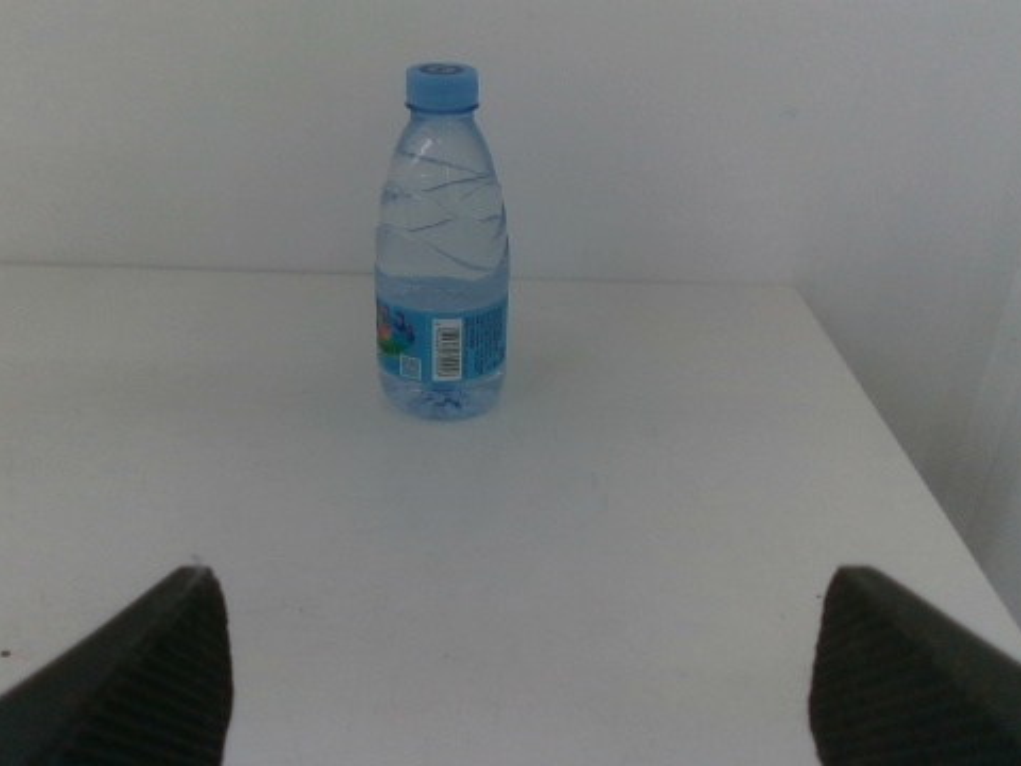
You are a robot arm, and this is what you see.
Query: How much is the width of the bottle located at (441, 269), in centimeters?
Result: It measures about 6.1 cm.
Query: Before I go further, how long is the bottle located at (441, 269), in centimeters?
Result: Somewhere around 16.5 cm.
